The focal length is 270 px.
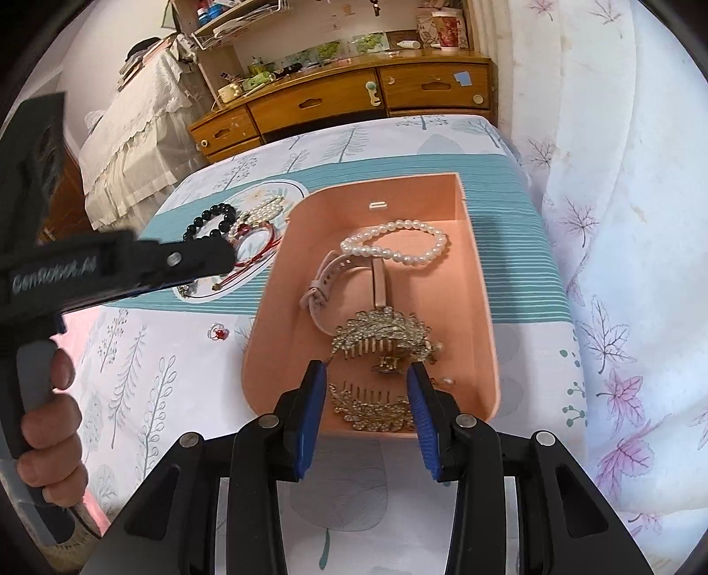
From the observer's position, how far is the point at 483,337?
0.13 metres

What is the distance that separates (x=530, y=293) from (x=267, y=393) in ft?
0.61

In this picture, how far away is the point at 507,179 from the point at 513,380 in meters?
0.21

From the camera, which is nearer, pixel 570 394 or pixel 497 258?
pixel 570 394

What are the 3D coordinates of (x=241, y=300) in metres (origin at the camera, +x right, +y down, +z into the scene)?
(-0.112, -0.004, 0.226)

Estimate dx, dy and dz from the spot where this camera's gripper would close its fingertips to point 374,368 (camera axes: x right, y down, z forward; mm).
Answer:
(4, 0, 24)

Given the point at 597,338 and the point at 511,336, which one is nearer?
the point at 511,336

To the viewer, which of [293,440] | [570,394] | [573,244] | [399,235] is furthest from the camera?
[573,244]

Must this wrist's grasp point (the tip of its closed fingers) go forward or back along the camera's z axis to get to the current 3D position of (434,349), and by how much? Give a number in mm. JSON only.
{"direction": "forward", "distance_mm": 29}

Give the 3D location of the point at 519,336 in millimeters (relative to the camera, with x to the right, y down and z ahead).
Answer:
(98, 21, 154)

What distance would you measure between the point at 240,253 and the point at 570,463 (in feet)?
1.00

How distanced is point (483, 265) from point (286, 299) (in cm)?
14.5

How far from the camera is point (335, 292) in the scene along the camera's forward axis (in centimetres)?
20.1

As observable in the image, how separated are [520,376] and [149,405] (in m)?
0.31

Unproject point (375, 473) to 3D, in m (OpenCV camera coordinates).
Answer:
(0.006, 0.095, 0.131)

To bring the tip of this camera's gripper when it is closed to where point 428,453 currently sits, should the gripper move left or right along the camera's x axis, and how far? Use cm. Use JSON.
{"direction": "right", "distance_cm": 1.9}

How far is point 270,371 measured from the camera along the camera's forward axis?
0.495 ft

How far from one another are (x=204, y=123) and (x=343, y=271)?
112.9cm

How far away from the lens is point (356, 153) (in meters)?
0.33

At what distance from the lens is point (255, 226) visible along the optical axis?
28.4 centimetres

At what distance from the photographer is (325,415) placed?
0.498 feet

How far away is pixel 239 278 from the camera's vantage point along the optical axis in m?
0.24

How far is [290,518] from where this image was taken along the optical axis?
12.3 centimetres

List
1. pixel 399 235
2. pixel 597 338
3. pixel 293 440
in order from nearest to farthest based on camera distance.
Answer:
pixel 293 440 < pixel 399 235 < pixel 597 338

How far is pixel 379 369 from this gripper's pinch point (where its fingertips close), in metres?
0.02

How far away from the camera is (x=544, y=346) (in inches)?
5.73

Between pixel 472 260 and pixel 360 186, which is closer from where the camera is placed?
pixel 472 260
